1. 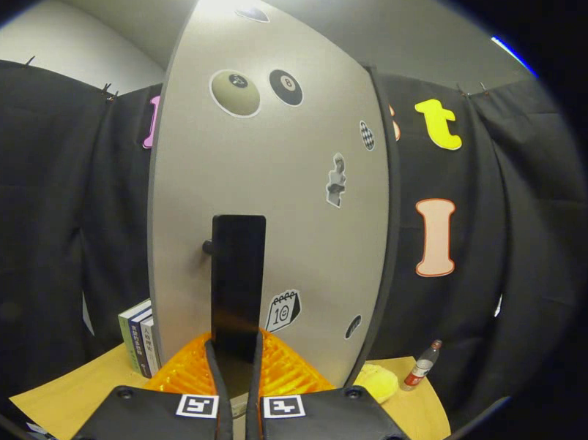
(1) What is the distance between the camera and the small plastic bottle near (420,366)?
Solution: 18.6 inches
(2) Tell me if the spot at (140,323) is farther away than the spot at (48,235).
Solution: no
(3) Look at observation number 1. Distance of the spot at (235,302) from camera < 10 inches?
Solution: yes
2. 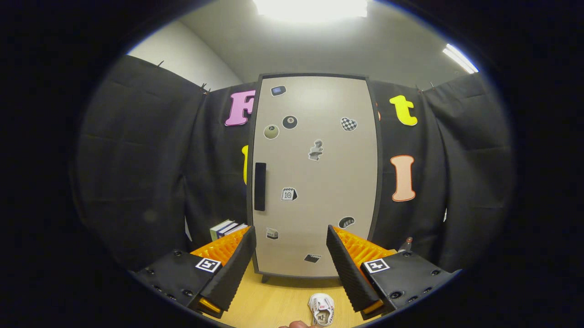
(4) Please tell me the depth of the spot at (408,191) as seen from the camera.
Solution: 26.4 inches
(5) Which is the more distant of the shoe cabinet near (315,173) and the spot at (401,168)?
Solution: the spot at (401,168)
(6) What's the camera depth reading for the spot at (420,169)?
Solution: 25.6 inches
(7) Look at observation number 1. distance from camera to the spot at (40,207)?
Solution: 20.7 inches
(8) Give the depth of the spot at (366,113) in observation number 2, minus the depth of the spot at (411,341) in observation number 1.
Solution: -11.9 inches
